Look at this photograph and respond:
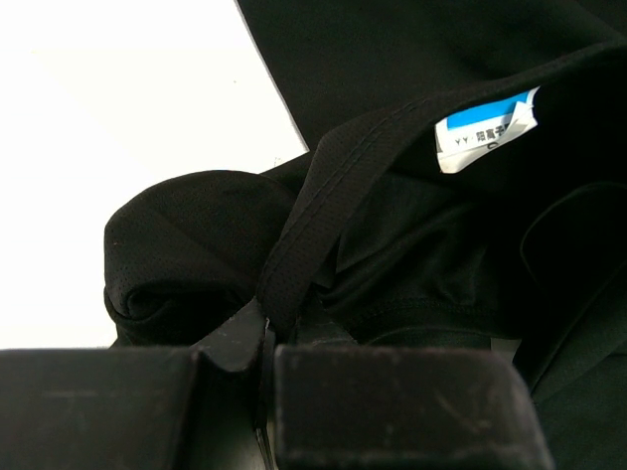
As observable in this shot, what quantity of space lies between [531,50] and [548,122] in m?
0.049

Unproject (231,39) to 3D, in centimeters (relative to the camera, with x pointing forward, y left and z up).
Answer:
(19.5, 4.2, 9.8)

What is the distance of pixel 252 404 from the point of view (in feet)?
0.213

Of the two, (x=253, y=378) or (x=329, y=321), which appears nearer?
(x=253, y=378)

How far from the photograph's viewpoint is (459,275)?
0.194 meters

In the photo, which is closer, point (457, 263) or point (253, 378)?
point (253, 378)

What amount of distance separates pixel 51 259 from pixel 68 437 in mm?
183

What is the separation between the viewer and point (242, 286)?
0.453ft

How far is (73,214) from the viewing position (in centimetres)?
18.2

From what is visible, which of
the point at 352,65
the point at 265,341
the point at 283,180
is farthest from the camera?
the point at 352,65

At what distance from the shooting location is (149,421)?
32 mm

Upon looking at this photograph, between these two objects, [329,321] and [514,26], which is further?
[514,26]

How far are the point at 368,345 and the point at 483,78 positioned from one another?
15.2 centimetres

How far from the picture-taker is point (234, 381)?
1.95 inches

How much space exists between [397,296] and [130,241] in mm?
123

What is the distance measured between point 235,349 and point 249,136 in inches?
5.43

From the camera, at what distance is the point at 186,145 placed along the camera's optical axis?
0.624ft

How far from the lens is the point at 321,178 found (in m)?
0.115

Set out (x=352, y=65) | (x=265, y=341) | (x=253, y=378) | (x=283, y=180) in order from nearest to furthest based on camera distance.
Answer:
(x=253, y=378) < (x=265, y=341) < (x=283, y=180) < (x=352, y=65)

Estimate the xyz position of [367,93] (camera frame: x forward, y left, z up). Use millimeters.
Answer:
(202, -28, 73)

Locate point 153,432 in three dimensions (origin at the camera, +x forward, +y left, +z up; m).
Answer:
(0.033, 0.014, -0.017)

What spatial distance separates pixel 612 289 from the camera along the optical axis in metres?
0.186

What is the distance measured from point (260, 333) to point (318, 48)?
0.163m
